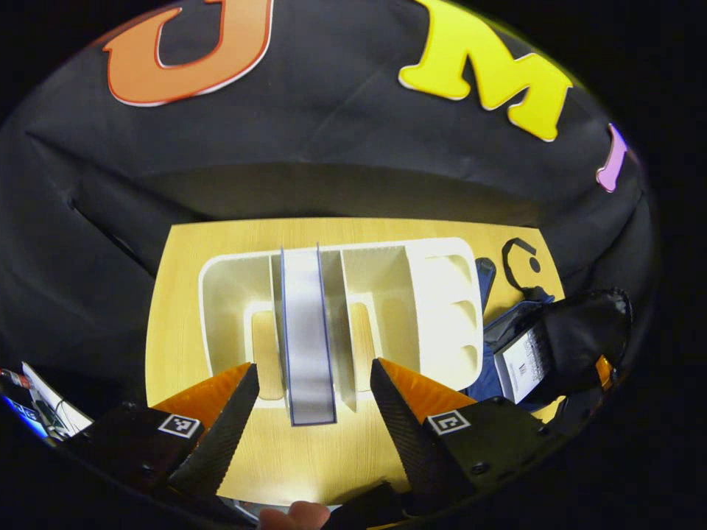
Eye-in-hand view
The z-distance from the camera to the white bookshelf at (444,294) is 27.7 centimeters.
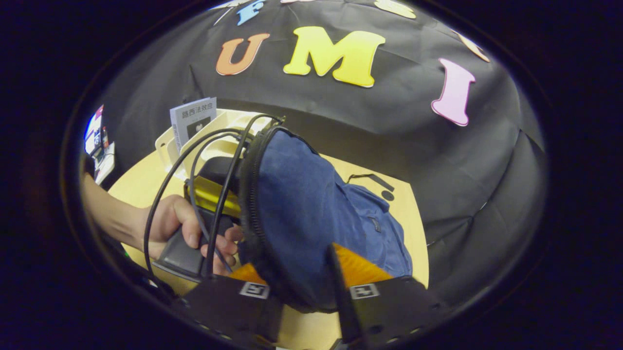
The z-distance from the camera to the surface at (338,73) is 44.2 centimeters.
